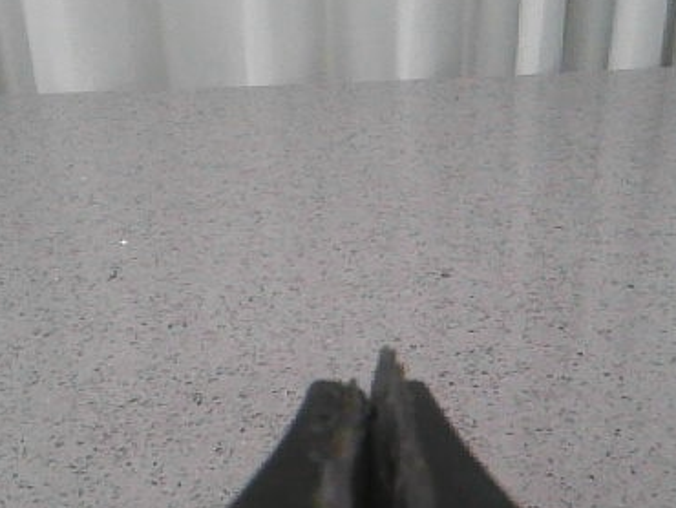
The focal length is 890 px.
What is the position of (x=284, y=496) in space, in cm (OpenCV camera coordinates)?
(-0.5, 2.4, 8.9)

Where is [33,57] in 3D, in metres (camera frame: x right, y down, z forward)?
(-0.254, -0.165, 0.762)

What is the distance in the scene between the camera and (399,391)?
0.116m

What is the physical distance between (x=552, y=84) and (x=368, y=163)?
230mm

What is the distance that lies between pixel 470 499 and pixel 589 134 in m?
0.609

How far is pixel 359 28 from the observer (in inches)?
30.30

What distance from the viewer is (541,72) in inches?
30.93

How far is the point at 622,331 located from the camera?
0.433 m

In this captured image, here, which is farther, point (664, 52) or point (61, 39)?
point (664, 52)

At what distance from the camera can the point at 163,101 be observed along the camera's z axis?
0.749m

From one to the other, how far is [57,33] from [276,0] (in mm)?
180

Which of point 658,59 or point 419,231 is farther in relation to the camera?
point 658,59

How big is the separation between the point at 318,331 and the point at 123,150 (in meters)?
0.282

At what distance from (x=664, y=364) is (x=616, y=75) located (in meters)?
0.434

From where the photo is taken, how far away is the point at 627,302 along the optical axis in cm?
45.6

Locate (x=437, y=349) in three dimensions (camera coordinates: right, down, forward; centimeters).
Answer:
(4.7, 4.6, 42.5)

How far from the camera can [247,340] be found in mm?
437

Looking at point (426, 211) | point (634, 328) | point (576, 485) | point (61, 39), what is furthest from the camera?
point (61, 39)

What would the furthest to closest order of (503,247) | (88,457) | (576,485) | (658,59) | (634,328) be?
1. (658,59)
2. (503,247)
3. (634,328)
4. (88,457)
5. (576,485)

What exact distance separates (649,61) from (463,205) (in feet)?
1.107

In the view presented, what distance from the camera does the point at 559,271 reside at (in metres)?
0.485

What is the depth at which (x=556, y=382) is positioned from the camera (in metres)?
0.400

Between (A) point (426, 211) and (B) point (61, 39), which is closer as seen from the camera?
(A) point (426, 211)
